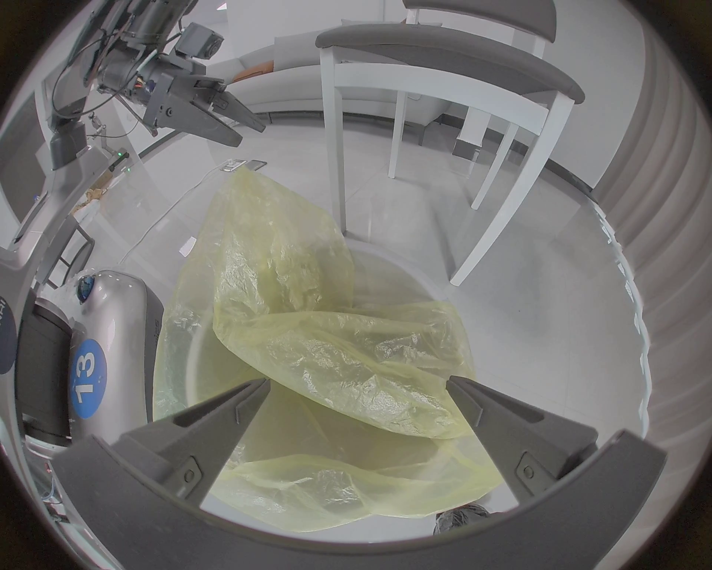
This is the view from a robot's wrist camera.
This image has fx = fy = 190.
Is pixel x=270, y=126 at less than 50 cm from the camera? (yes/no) no
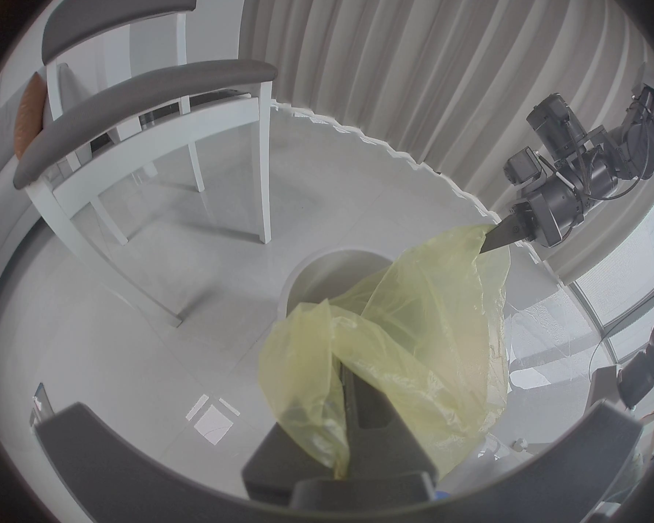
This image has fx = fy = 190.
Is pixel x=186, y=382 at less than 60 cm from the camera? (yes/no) yes
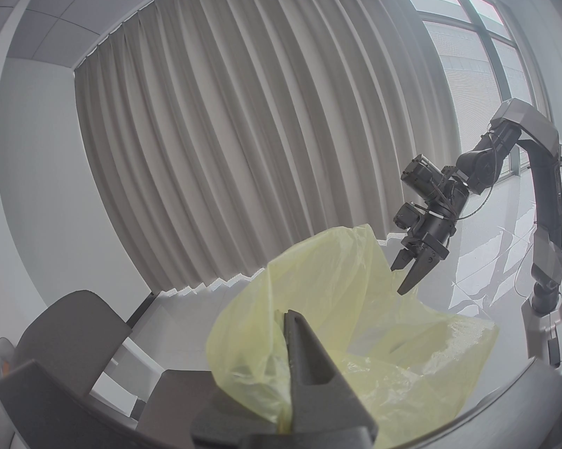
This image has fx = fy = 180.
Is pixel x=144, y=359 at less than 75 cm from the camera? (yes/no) yes
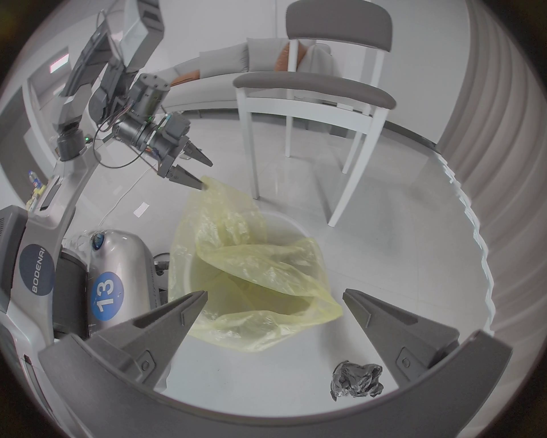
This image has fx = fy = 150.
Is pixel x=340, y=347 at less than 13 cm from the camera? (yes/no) no
